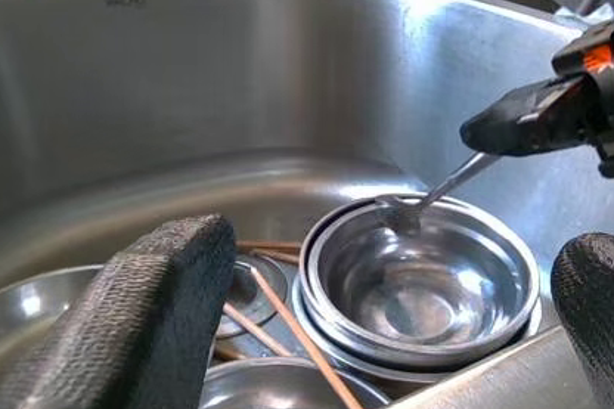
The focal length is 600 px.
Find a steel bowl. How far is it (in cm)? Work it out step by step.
Location: (434, 296)
Edges: (301, 284), (537, 284)
Apparent size = 537 − 301 = 236 px
True size ≈ 14.5 cm
Depth = focal length × true size ÷ apparent size = 600 × 14.5 ÷ 236 = 36.9 cm
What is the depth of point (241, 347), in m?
0.403
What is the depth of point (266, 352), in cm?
39.6
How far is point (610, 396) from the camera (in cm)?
8.5
